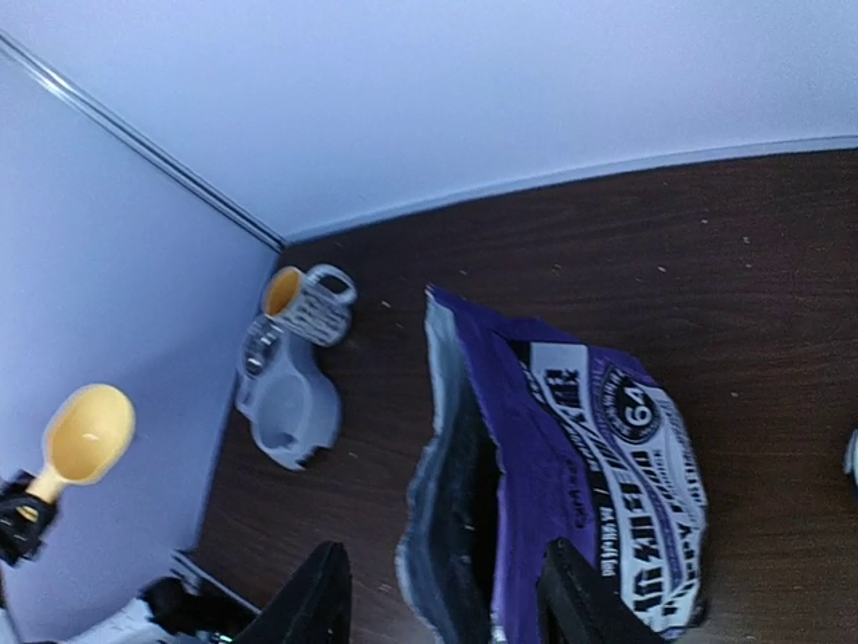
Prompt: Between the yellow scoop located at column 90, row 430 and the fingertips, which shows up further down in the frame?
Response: The fingertips.

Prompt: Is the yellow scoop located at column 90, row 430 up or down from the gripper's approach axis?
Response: Down.

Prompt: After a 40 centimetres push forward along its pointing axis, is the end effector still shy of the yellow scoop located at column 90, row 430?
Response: Nope.

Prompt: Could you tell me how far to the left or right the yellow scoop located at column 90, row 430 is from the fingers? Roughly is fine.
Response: Left: 12 inches.

